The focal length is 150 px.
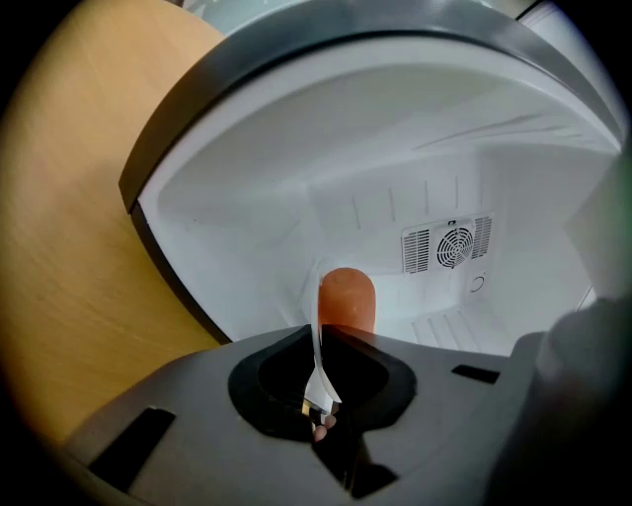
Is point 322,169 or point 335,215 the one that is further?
point 335,215

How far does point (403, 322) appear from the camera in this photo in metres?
0.315

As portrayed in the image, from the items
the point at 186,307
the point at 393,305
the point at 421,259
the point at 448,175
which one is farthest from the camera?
the point at 393,305

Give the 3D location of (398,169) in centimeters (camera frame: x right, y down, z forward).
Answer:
(12.1, -12.4, 19.0)

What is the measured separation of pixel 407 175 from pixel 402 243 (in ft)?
0.380

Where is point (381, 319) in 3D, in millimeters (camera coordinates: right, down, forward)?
(162, 170, 340)

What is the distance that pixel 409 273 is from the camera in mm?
271

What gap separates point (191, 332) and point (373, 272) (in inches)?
11.28

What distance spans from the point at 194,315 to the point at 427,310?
1.426 feet

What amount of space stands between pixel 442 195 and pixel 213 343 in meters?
0.351

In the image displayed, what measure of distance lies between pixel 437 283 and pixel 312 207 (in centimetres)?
30.6

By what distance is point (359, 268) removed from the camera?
0.925 ft

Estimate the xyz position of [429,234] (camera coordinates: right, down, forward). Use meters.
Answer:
(0.199, -0.031, 0.229)

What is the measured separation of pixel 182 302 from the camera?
81 mm

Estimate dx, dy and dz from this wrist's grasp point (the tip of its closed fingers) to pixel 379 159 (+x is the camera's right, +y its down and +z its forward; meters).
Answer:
(0.082, -0.188, 0.076)

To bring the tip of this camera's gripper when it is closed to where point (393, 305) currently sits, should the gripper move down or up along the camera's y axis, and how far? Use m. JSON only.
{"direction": "down", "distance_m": 0.072}

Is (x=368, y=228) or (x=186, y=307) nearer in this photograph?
(x=186, y=307)

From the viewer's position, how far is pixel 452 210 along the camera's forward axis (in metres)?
0.200

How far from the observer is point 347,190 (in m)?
0.217

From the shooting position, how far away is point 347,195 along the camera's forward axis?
220 millimetres

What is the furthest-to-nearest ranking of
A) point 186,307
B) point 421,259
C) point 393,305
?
1. point 393,305
2. point 421,259
3. point 186,307

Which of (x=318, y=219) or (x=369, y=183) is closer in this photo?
(x=369, y=183)

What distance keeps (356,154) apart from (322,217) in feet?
0.359

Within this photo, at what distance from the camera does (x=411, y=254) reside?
25.2 cm

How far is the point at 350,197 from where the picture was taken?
22.1cm

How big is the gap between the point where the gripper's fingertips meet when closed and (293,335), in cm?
3.2

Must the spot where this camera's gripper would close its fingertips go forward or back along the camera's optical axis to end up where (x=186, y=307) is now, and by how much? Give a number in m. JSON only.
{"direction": "back", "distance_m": 0.026}
